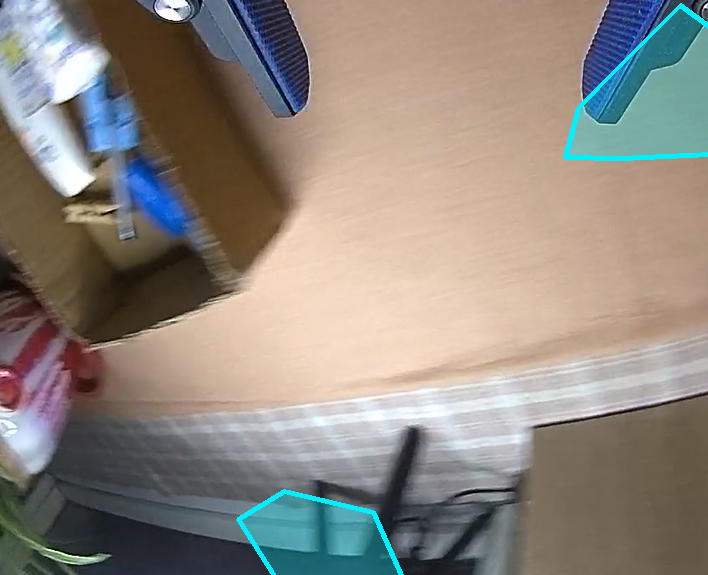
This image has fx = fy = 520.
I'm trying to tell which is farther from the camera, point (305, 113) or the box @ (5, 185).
The box @ (5, 185)
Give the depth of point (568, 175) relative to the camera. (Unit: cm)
~21.0 centimetres
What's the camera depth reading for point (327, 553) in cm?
~38.4 centimetres
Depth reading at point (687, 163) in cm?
~18.5 centimetres
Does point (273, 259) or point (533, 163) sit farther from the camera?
Point (273, 259)
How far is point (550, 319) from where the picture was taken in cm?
~25.8 centimetres
